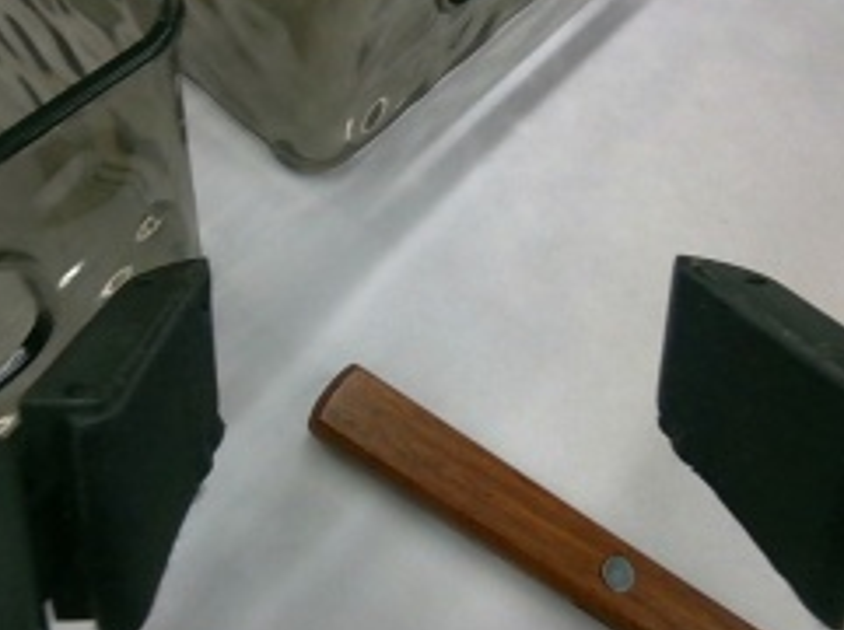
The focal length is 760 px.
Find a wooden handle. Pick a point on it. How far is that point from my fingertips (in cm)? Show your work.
Where the fingertips would meet: pixel (442, 306), depth: about 11.4 cm
Wooden handle: pixel (548, 526), depth: about 13.8 cm
Ahead = object depth - fingertip depth = 13.8 - 11.4 = 2.4 cm
Right of the fingertips: about 2.1 cm
Down from the fingertips: about 4.2 cm
Total distance = sqrt(ahead^2 + right^2 + down^2) = sqrt(2.4^2 + 2.1^2 + 4.2^2) = 5.3 cm
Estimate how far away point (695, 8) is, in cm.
22.4
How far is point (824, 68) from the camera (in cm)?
21.9
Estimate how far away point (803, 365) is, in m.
0.073
